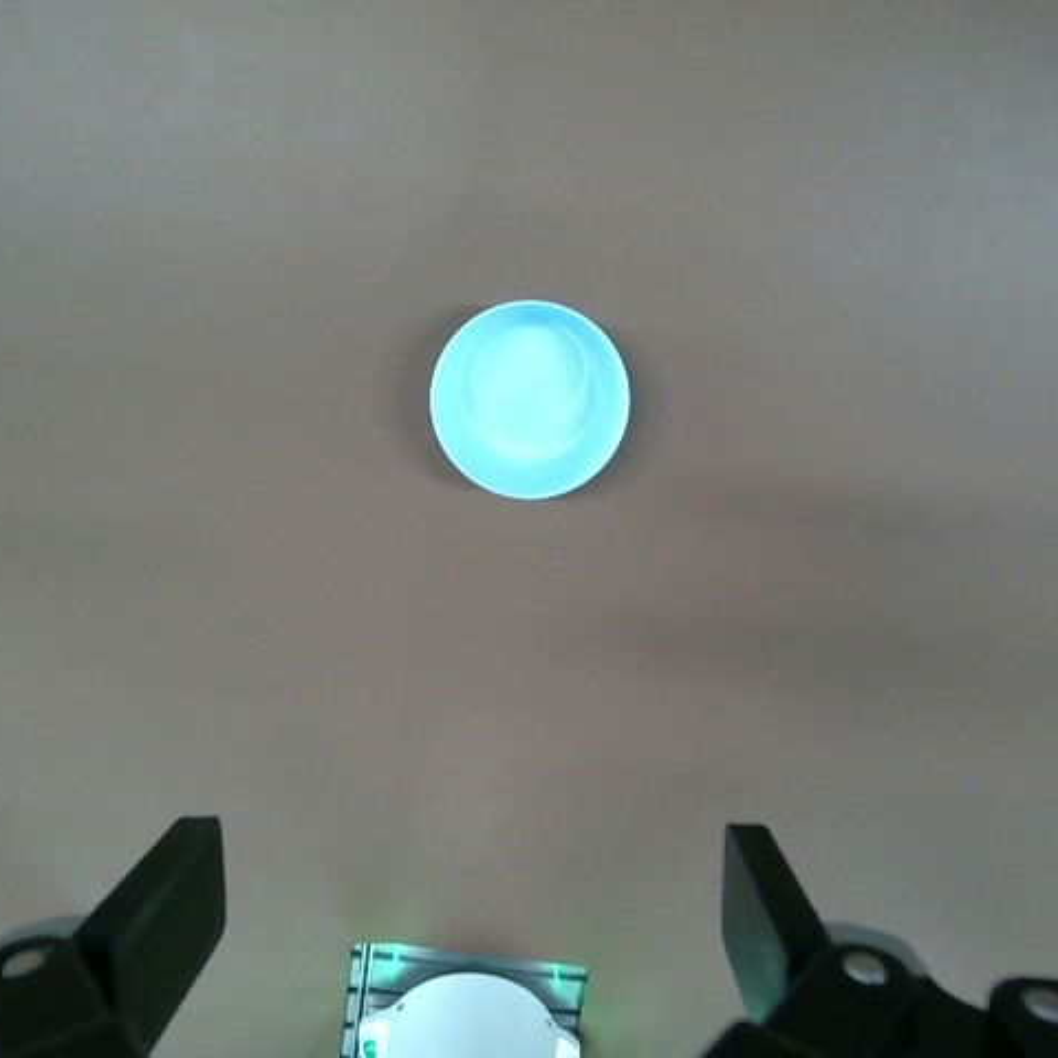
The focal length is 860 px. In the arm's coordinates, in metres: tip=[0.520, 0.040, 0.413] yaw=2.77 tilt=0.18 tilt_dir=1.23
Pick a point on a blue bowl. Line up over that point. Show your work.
Blue bowl: pixel (527, 397)
Spot straight below the gripper: (510, 439)
Error right in the picture ≈ 0.012 m
Error up in the picture ≈ 0.027 m
Picture right, in the arm's axes = (cos(yaw), sin(yaw)) = (cos(2.77), sin(2.77)) = (-0.932, 0.363)
Picture up, in the arm's axes = (-sin(yaw), cos(yaw)) = (-0.363, -0.932)
Move = error right × picture right + error up × picture up = 0.012 × (-0.932, 0.363) + 0.027 × (-0.363, -0.932) = (-0.021, -0.021) m
New position = tip + move = (0.520, 0.040) + (-0.021, -0.021) = (0.499, 0.019) m
Length of the move = √((-0.021)² + (-0.021)²) = 0.030 m
Already lined up (within 0.02 m)? 0.030 ≥ 0.02, so no
